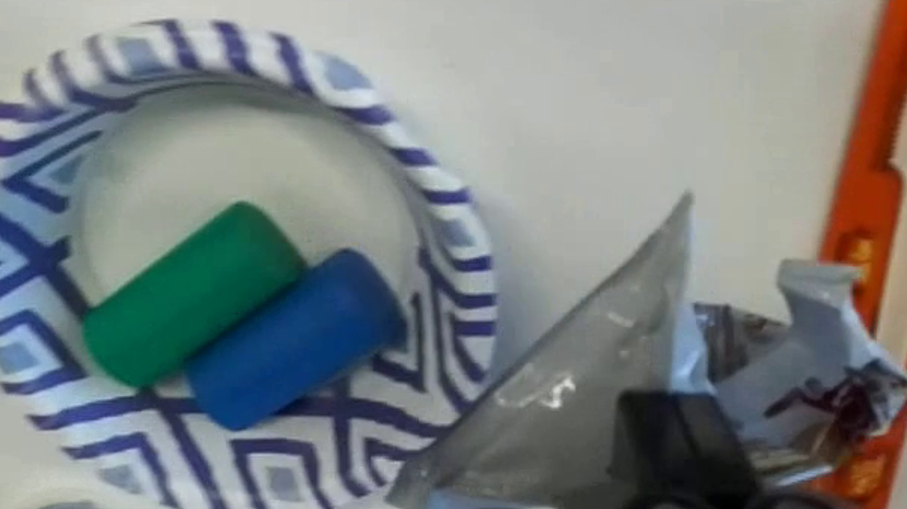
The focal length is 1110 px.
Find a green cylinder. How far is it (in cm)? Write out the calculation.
Location: (192, 294)
Endpoints: (99, 365), (280, 230)
Span in the image = √((280 - 99)² + (365 - 230)²) = 226 px
Physical span ≈ 6.7 cm
Distance = focal length · physical span / span in the image = 1110 · 6.7 / 226 = 32.9 cm
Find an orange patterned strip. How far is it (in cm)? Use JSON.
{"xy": [882, 95], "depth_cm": 29.6}
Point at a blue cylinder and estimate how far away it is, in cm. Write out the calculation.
Location: (297, 339)
Endpoints: (198, 401), (388, 285)
Span in the image = √((388 - 198)² + (401 - 285)²) = 223 px
Physical span ≈ 6.7 cm
Distance = focal length · physical span / span in the image = 1110 · 6.7 / 223 = 33.3 cm
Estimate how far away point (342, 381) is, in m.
0.351
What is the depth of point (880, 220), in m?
0.311
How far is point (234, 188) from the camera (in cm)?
32.4
